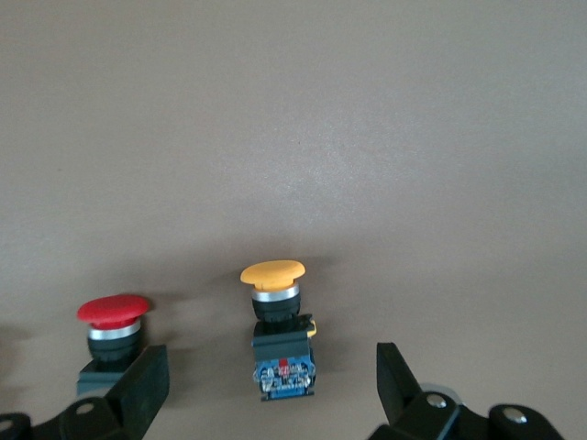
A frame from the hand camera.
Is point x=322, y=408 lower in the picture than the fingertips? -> Yes.
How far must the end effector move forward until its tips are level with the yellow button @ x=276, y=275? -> Still 0.056 m.
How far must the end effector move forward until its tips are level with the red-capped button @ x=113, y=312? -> Still 0.051 m.
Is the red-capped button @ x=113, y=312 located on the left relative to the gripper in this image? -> Yes
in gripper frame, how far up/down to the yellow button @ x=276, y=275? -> The gripper should go 0.020 m up.
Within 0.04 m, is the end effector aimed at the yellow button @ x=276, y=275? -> Yes
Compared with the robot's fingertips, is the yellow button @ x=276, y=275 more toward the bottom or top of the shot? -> The yellow button @ x=276, y=275 is closer to the top edge than the robot's fingertips.
